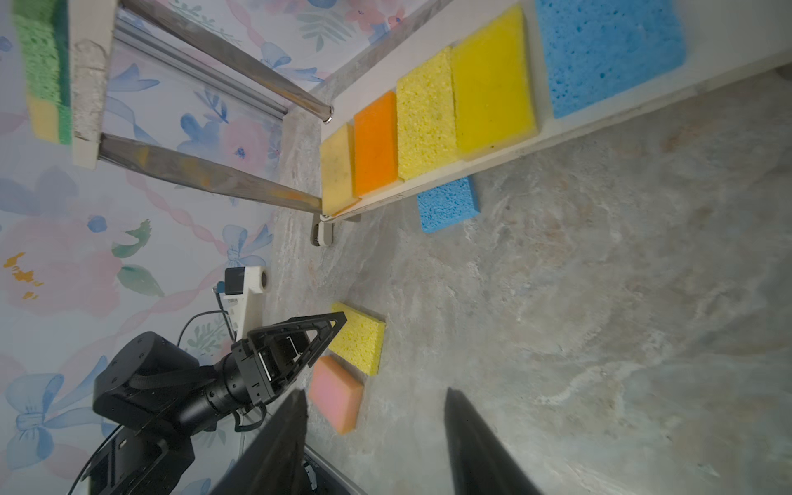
**Horizontally speaking, is the pale yellow sponge at pixel (x=356, y=344) right of the tool tip?**
No

**Determine the axial distance between the fingertips and the orange sponge at pixel (x=336, y=390). Round it.**
About 24 cm

**Which way is the blue sponge at pixel (x=611, y=43) from the gripper, left or right?**
Right

**Work out how the tool tip must move in its own frame to touch the deep yellow sponge at pixel (x=496, y=121). Round it.**
11 cm right; 7 cm up; 21 cm forward

**Does the orange sponge at pixel (x=336, y=390) appear on the left or right relative to the tool tip?**
Left

**tcp to the blue sponge at pixel (x=611, y=43) along the approach axis, how far
Round it.**
About 18 cm

